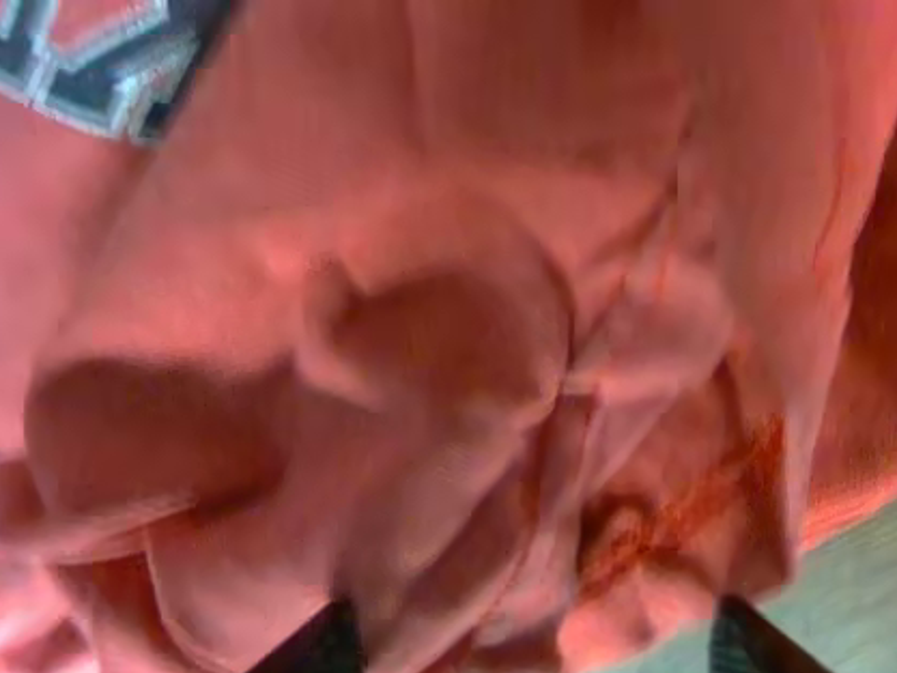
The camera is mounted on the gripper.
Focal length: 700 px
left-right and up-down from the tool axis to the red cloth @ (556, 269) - Right 0 centimetres, up 5 centimetres
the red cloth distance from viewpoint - 9 centimetres
